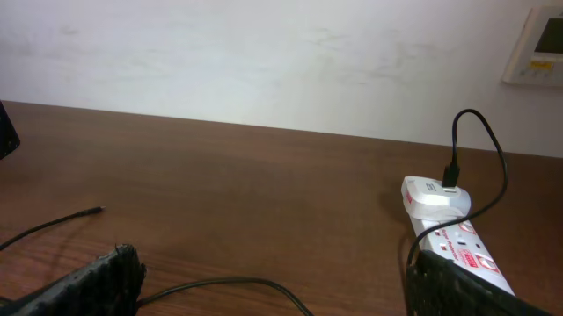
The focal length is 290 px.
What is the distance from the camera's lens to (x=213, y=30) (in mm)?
565

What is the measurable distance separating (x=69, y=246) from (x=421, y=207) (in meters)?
0.405

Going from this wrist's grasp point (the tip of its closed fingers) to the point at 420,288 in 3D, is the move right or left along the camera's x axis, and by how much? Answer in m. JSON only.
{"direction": "right", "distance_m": 0.045}

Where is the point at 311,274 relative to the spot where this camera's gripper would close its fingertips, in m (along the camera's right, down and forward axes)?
(0.035, 0.089, 0.205)

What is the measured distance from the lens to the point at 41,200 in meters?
0.382

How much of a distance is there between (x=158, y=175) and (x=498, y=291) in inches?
17.90

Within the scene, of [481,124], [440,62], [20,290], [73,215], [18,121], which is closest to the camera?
[20,290]

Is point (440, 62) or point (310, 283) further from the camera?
point (440, 62)

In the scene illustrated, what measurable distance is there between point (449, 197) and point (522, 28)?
1.234 feet

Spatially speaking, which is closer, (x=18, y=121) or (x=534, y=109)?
(x=534, y=109)

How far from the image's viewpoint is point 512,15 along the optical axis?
1.569ft

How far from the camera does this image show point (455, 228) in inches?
13.00

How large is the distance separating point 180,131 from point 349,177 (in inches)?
14.23

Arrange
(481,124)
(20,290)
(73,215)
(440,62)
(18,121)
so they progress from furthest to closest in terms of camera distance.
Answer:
(18,121) → (481,124) → (440,62) → (73,215) → (20,290)

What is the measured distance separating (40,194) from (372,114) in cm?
57.9

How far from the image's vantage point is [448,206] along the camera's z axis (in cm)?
33.2

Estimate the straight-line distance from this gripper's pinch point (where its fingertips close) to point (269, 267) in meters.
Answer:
0.227

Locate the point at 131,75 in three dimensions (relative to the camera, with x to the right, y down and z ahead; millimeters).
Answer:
(-330, -184, 635)

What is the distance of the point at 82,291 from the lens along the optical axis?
68mm

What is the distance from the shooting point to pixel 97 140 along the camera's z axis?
54.9 cm

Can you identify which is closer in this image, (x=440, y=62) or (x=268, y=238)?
(x=268, y=238)

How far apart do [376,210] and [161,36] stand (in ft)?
1.747

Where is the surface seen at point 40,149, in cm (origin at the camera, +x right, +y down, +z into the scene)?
(-42.8, -1.3, 50.6)

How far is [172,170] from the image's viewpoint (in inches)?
18.34

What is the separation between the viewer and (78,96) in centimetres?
68.0

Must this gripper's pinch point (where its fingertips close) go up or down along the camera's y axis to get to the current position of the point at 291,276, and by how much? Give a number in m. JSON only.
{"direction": "down", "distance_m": 0.089}

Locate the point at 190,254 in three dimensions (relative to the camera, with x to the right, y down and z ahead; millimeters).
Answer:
(-98, 108, 315)
